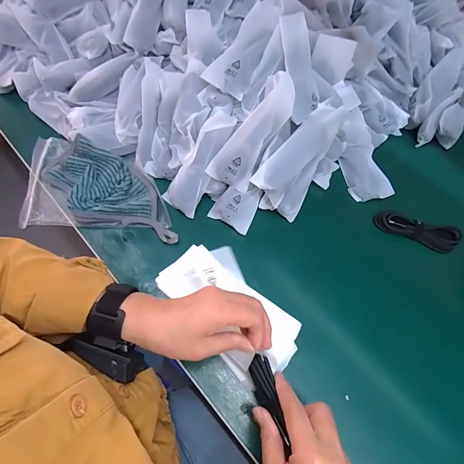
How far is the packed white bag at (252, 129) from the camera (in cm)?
40.5
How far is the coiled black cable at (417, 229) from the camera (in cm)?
43.4
